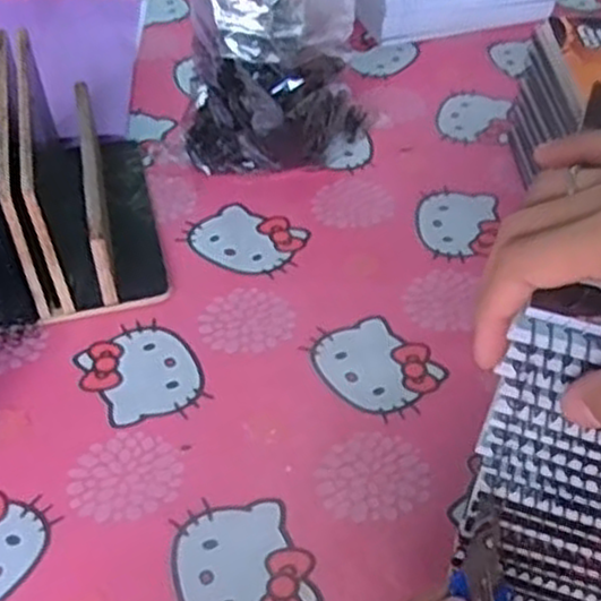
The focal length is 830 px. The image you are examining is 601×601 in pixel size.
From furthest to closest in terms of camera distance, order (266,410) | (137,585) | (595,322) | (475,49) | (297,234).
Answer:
(475,49), (297,234), (266,410), (137,585), (595,322)

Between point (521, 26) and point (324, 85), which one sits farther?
point (521, 26)

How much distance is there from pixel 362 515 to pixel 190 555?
101 millimetres

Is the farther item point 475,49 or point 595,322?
point 475,49

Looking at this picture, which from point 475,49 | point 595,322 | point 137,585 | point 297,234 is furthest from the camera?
point 475,49

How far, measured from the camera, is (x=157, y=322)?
23.52 inches

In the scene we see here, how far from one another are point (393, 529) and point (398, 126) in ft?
1.355

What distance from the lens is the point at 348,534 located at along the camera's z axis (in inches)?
18.80

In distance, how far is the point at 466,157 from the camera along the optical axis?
0.734m

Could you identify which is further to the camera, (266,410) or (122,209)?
(122,209)

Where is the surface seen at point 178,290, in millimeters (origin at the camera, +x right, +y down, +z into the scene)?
(-89, -7, 618)

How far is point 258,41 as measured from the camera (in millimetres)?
598

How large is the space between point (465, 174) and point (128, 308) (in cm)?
30.9

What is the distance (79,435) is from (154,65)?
17.77 inches

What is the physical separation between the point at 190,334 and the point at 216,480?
0.122 meters

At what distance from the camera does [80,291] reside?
0.610 m

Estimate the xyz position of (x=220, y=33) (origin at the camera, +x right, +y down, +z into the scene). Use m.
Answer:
(-0.057, -0.189, 0.601)

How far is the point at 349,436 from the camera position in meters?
0.525

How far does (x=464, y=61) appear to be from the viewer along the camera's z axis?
85.3 cm

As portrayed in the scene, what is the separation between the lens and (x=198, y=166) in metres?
0.720

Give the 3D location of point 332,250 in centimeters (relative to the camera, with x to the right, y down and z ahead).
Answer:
(2.5, -3.9, 65.2)

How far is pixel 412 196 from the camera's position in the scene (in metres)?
0.696

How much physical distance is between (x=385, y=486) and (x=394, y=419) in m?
0.051
